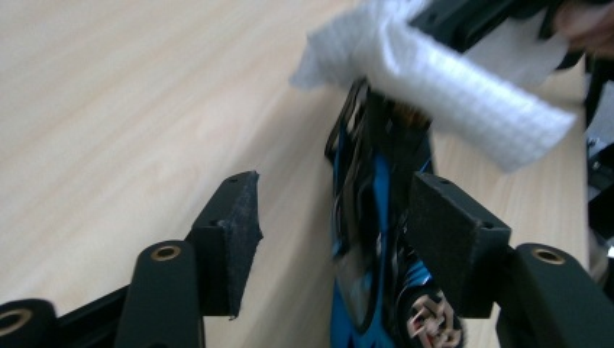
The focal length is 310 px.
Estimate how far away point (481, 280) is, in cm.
6.9
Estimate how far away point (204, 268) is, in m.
0.070
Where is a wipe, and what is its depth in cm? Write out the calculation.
Position in the image: (367, 47)
Edge pixels: (322, 27), (568, 127)
Span in pixels = sqrt((568 - 322)^2 + (127 - 27)^2) = 266 px
Physical span: about 7.8 cm
Distance from the camera = focal length * physical span / span in pixels = 310 * 7.8 / 266 = 9.1 cm
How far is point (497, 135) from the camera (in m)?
0.089
